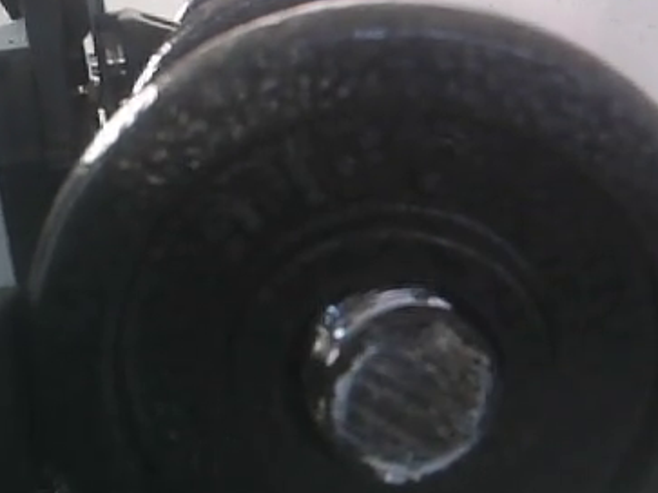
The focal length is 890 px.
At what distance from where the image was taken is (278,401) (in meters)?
0.09

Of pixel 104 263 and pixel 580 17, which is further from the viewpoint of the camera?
pixel 580 17

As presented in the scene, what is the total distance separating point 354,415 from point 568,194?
0.094 feet

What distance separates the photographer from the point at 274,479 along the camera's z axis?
0.267 feet

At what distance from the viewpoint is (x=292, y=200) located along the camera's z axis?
8.4 cm

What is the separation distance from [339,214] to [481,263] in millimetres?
14

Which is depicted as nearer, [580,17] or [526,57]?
[526,57]

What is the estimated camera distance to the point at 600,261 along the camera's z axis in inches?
3.41

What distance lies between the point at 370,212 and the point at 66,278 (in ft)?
0.10

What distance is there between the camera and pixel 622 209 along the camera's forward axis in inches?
3.35

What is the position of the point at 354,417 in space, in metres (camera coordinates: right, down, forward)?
(0.002, 0.015, 0.083)

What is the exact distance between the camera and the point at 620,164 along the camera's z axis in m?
0.08

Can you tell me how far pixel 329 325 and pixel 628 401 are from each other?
0.103 feet

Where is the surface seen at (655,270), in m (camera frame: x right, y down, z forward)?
(0.032, 0.002, 0.087)

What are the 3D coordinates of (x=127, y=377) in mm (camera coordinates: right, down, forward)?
(-19, 12, 89)

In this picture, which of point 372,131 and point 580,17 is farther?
point 580,17

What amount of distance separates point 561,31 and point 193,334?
0.686 ft

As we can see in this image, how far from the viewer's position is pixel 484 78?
0.268ft

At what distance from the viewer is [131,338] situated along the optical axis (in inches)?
3.46

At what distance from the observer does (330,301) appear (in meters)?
0.09
